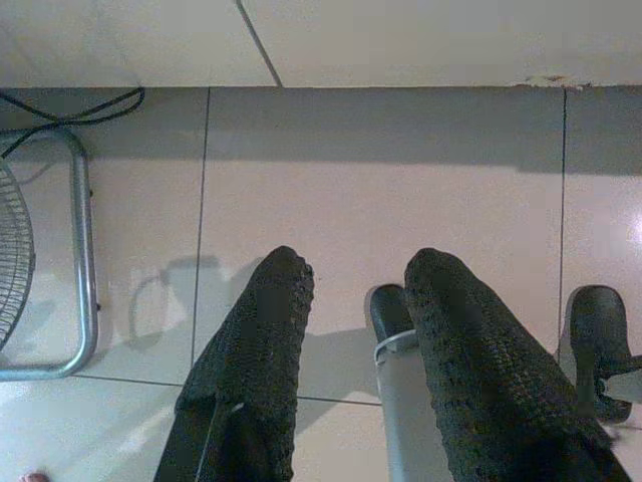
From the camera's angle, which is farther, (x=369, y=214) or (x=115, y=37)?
(x=369, y=214)

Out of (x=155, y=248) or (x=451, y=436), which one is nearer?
(x=451, y=436)

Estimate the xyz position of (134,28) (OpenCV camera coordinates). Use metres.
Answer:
(-0.230, -0.259, 0.496)

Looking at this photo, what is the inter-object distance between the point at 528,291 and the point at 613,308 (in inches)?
4.48

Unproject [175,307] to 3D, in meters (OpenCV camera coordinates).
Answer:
(-0.257, 0.117, 0.708)

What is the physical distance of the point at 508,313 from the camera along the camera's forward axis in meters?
0.074

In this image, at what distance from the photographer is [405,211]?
2.169ft

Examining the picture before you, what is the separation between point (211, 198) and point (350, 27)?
374 mm

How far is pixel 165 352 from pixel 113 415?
0.150 meters

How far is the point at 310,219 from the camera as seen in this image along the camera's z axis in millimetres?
684

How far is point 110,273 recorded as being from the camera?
0.724 metres

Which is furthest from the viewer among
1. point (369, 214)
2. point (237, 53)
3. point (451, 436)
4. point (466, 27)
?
point (369, 214)

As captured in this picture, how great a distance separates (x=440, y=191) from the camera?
0.654 metres

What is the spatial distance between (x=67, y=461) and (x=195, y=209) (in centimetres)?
51.0

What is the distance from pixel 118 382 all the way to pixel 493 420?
0.796m

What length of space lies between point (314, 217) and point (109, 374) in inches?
18.07

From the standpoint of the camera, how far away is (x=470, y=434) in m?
0.064

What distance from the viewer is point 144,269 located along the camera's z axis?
28.21 inches

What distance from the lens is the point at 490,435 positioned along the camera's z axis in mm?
61

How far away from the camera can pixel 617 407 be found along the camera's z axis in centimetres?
56.8

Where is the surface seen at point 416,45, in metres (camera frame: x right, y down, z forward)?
(0.112, -0.234, 0.488)

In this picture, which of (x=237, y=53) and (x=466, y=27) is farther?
(x=237, y=53)

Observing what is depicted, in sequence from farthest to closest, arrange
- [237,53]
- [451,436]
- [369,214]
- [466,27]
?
[369,214] > [237,53] > [466,27] > [451,436]
